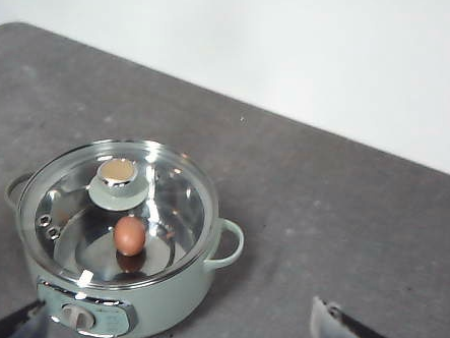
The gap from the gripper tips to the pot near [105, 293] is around 14.4 inches.
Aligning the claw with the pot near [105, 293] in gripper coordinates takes 3.5 inches left and 6.8 inches down.
